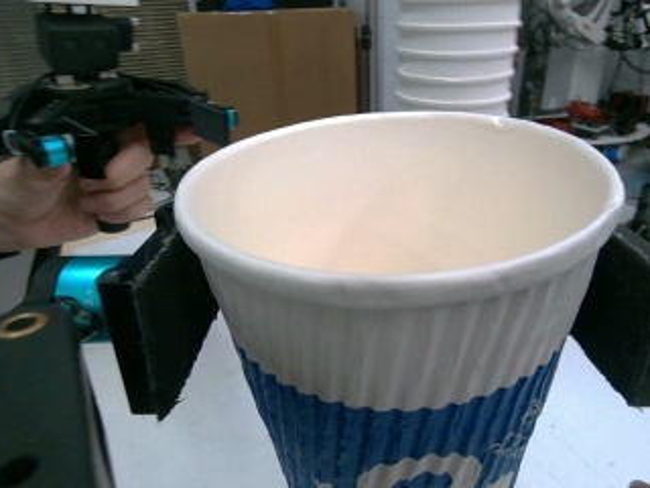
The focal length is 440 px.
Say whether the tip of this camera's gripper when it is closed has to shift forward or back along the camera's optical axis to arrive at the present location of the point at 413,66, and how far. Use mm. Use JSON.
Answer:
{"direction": "forward", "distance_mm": 168}

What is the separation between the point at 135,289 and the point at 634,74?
378.2 cm

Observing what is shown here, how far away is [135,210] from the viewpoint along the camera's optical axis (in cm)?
34.6

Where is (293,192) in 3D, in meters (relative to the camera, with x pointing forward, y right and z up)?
(0.100, -0.007, 0.012)

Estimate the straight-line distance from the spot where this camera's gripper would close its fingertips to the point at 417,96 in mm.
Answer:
204

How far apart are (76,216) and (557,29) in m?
2.890

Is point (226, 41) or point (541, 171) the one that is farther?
point (226, 41)

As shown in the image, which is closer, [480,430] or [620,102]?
[480,430]

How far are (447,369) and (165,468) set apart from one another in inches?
11.39

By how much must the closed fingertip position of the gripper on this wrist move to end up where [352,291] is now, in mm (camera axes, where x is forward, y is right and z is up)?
(-59, -11, 1)

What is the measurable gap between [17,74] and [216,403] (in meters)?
2.233

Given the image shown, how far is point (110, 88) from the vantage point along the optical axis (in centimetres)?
28.9

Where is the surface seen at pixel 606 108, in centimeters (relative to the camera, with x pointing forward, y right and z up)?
(273.7, 181.0, 87.0)

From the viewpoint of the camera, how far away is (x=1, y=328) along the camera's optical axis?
63 mm

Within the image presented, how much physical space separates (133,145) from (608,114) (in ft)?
9.941

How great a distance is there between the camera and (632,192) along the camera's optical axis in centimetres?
211.6

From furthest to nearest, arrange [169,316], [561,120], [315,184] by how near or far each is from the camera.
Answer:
[561,120]
[315,184]
[169,316]

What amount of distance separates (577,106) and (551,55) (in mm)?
427

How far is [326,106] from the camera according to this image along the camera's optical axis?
201.4 centimetres

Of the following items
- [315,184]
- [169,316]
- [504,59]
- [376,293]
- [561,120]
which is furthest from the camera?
[561,120]

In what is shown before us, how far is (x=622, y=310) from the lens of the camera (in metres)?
0.077

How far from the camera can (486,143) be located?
0.097m

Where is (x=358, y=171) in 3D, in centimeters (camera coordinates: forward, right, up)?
(10.4, 0.8, 1.7)

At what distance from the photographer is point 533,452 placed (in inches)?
10.92

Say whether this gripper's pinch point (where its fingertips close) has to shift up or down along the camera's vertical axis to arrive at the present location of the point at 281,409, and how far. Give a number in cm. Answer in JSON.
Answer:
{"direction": "down", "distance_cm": 2.2}

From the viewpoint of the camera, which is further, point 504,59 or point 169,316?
point 504,59

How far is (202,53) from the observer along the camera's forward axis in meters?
1.778
